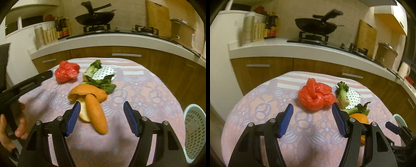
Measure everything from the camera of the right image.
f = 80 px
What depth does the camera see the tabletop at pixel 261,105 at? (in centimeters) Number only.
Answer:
16.1
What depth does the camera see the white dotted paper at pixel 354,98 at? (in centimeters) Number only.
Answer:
22.6
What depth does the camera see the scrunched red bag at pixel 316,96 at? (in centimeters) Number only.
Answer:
17.2
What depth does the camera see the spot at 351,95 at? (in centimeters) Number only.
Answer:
23.4
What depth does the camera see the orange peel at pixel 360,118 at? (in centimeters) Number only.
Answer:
13.5
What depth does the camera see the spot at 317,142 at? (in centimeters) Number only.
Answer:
12.5
